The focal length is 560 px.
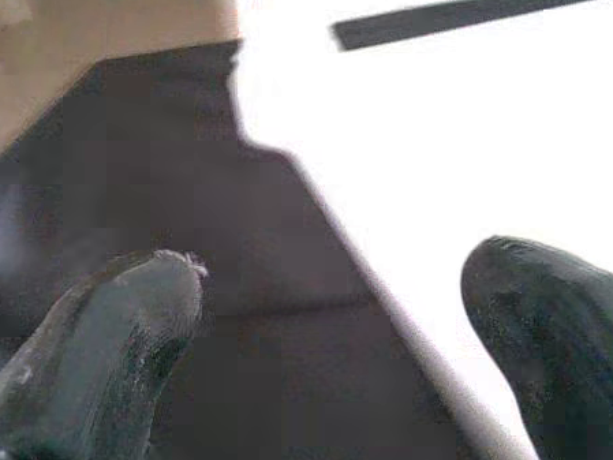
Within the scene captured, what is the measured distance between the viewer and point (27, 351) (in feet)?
0.214

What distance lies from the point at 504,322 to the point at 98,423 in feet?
0.197

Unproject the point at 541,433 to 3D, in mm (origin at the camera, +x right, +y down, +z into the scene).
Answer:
(33, 28, 78)

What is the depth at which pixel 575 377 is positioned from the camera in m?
0.071

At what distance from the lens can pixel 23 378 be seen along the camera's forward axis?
2.36 inches

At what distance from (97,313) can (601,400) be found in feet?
0.205

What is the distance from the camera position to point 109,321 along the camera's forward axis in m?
0.068

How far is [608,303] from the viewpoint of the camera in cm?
6.9

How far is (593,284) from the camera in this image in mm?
72

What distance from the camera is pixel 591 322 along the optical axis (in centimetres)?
7.0

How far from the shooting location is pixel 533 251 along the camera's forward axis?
3.35 inches

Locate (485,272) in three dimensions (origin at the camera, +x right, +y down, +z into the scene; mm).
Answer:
(29, 7, 92)

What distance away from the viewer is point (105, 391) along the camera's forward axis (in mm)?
63

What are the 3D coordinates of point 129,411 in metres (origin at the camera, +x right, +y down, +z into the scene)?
(-0.022, 0.023, 0.069)
